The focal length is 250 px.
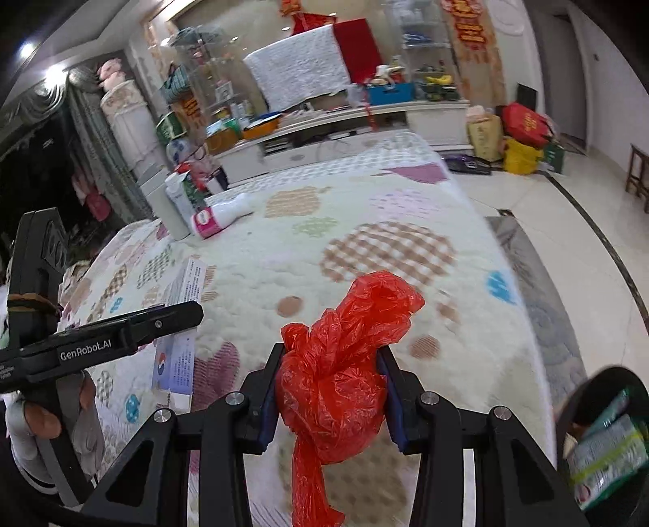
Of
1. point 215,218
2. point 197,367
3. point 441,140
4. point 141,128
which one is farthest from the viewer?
point 141,128

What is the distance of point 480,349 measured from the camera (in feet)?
0.486

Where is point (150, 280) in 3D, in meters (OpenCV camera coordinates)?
(-0.320, -0.014, 0.376)

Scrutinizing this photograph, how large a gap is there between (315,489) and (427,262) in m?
0.201

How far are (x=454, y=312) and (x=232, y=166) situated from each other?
6.854 feet

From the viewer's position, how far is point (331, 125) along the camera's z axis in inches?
60.63

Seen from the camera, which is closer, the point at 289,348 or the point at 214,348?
the point at 289,348

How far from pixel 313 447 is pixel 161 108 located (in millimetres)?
2998

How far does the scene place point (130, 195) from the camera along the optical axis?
180.3 cm

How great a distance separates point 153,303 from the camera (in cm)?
32.0

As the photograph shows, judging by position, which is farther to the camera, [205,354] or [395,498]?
[205,354]

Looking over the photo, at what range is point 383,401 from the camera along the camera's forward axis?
0.287ft

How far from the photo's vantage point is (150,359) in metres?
0.235

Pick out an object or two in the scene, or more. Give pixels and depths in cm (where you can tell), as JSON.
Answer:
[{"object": "dark round bin", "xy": [603, 442]}, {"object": "knotted red plastic bag", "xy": [341, 381], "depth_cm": 9.6}]

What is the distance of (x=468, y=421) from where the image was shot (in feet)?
0.210

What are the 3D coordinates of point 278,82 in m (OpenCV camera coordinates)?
(-0.382, -1.650, 1.481)

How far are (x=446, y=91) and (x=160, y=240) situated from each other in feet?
5.444

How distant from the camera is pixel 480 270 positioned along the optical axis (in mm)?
193
